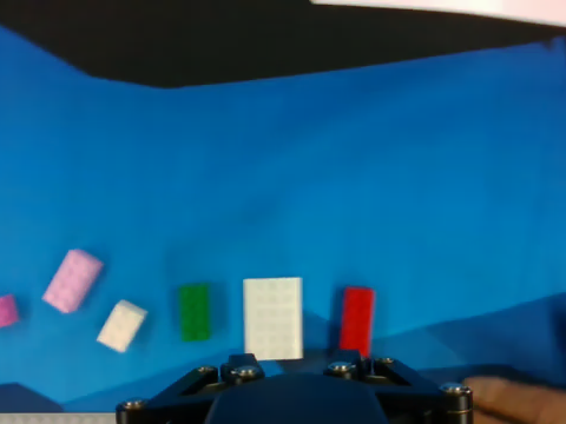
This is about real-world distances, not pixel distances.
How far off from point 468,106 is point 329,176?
8.9cm

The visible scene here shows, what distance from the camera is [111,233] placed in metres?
0.31

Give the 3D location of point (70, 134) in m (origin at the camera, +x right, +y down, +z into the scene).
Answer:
(-0.121, -0.044, 0.310)

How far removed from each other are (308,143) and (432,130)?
0.07m

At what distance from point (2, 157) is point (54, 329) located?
0.340 ft

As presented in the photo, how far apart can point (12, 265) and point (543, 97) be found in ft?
1.05

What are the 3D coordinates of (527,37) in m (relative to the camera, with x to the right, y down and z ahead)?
(0.138, -0.099, 0.299)

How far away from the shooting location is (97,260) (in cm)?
30.9

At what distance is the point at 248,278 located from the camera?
31.3cm

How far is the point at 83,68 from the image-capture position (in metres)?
0.31

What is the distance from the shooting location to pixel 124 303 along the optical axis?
0.31m

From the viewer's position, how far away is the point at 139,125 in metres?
0.31

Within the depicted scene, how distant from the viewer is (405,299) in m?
0.31

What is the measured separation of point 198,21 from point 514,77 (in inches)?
7.15

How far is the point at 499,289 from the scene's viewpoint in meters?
0.31

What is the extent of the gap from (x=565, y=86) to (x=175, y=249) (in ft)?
0.80

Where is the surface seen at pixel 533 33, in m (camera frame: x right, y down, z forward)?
(0.141, -0.101, 0.299)

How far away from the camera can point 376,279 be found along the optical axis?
31.2 centimetres
